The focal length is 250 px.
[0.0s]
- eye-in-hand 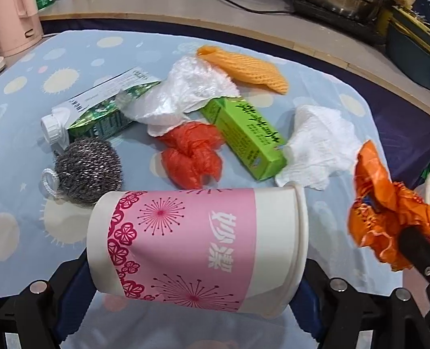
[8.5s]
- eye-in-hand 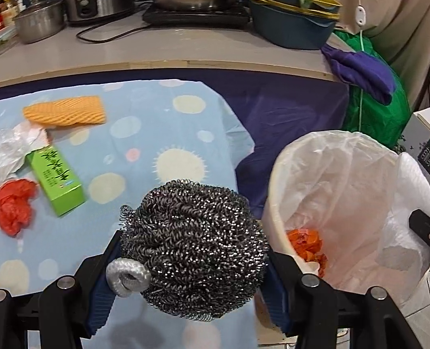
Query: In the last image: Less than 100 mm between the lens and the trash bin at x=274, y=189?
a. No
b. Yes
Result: a
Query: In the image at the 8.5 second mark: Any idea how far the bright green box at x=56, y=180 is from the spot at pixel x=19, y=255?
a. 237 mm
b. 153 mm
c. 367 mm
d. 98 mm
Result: d
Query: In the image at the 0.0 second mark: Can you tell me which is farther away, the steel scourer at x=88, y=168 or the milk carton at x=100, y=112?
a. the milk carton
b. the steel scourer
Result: a
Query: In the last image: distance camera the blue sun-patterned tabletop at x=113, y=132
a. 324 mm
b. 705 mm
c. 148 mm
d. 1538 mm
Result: a
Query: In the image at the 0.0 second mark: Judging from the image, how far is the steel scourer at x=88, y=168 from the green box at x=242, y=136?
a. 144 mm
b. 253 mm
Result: a
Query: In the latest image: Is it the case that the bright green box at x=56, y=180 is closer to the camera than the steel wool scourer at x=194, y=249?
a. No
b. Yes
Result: a
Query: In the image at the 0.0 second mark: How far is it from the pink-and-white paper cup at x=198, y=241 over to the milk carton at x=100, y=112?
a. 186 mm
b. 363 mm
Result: a
